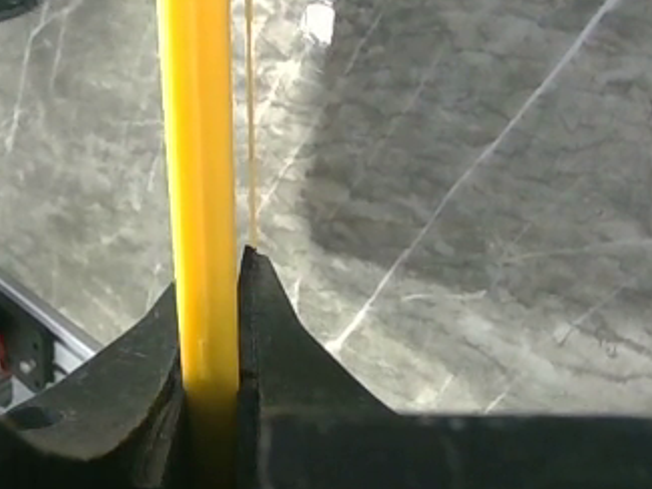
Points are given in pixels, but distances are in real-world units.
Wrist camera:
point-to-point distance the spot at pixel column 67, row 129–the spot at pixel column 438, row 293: 0.281 metres
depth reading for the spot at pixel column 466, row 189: 0.350 metres
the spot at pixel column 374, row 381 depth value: 0.425 metres
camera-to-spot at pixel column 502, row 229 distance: 0.346 metres
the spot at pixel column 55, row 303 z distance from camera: 0.603 metres
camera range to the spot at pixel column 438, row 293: 0.379 metres
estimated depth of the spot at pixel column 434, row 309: 0.384 metres
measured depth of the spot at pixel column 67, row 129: 0.514 metres
